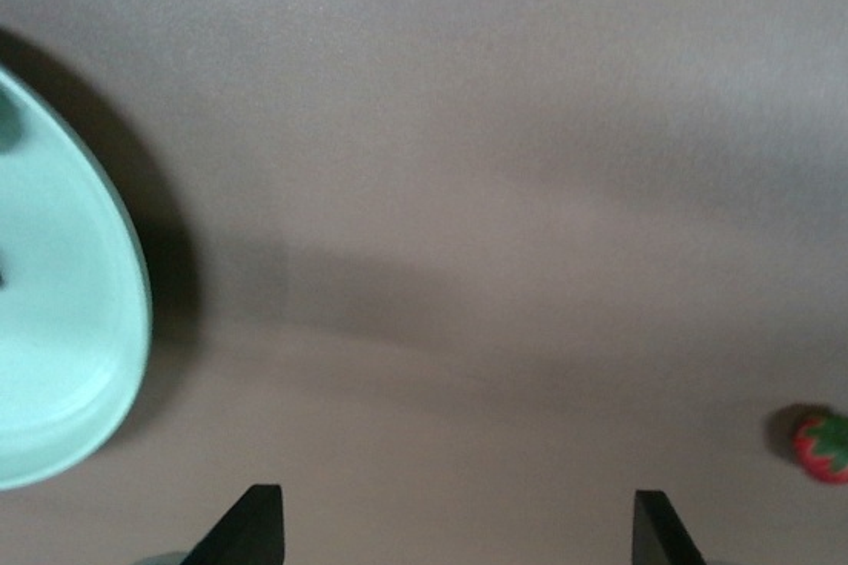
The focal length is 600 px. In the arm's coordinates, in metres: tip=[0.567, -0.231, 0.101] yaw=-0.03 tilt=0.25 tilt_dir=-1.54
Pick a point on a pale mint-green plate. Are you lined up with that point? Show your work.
Pale mint-green plate: pixel (72, 272)
Where the gripper would land: (468, 359)
Gap right in the image: about -0.160 m
Gap up in the image: about 0.046 m
Image right, in the arm's axes = (cos(yaw), sin(yaw)) = (cos(-0.03), sin(-0.03)) = (1.000, -0.030)
Image up, in the arm's axes = (-sin(yaw), cos(yaw)) = (0.030, 1.000)
Move = gap right * image right + gap up * image up = -0.160 * (1.000, -0.030) + 0.046 * (0.030, 1.000) = (-0.159, 0.051) m
Target = tip + move = (0.567, -0.231) + (-0.159, 0.051) = (0.408, -0.180) m
Length of the move = sqrt((-0.159)^2 + 0.051^2) = 0.167 m
Lined up (within 0.02 m)? 0.167 >= 0.02, so no
